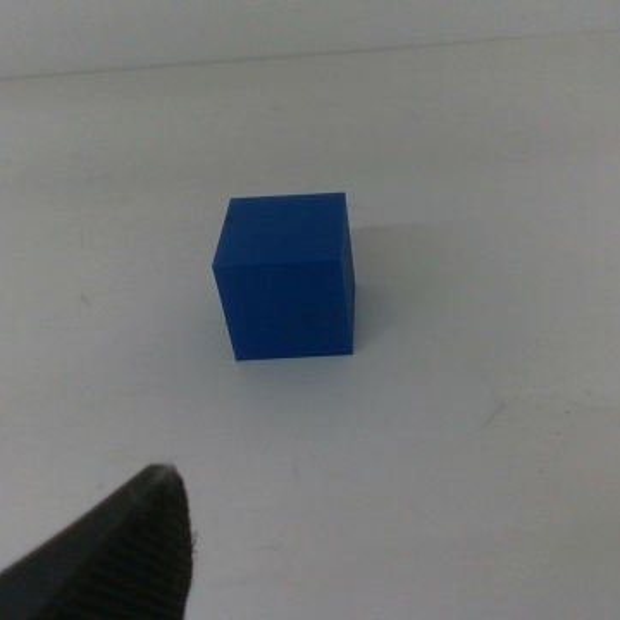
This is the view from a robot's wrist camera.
Moving straight along its axis, the tool tip reaches the level of the blue cube after 18.8 centimetres.
For alignment with the blue cube, the direction of travel is left.
